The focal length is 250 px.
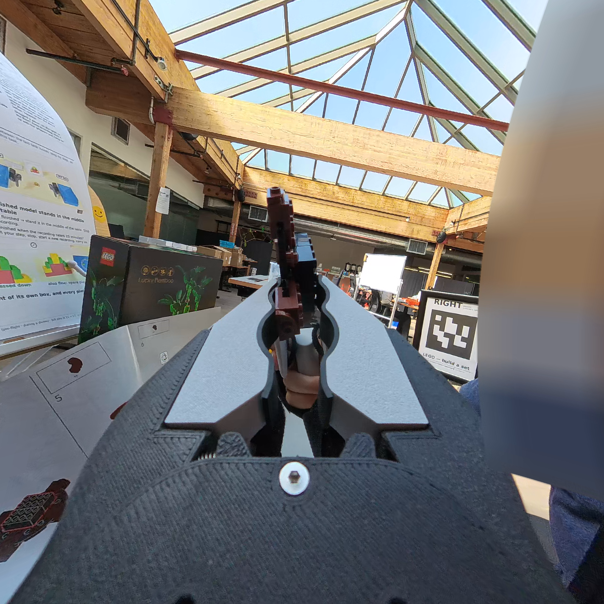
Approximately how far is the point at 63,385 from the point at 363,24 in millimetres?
7411

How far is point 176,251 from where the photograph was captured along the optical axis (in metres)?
0.364

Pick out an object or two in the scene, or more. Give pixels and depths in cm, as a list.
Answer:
- dark set box [147, 281]: 32.8 cm
- white poster [36, 196]: 31.3 cm
- open instruction booklet [75, 392]: 25.7 cm

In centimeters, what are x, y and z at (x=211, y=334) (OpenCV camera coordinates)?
(-3.3, 1.2, 9.2)

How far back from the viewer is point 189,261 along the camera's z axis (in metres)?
0.390

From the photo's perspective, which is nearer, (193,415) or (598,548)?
(193,415)

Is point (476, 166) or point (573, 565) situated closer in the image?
point (573, 565)

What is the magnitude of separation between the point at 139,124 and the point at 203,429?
21.983 feet

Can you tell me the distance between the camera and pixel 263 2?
13.047 feet

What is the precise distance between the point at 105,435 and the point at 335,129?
504.2 cm

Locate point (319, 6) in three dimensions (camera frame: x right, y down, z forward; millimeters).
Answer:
(307, -5098, 4375)

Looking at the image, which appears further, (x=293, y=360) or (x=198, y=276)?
(x=198, y=276)

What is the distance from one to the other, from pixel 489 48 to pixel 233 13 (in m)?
4.489

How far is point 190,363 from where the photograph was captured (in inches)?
3.18

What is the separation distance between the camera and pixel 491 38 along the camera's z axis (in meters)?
4.418

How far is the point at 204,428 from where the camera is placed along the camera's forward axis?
0.064 m

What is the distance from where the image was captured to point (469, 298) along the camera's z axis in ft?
2.867

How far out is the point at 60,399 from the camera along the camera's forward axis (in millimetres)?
251
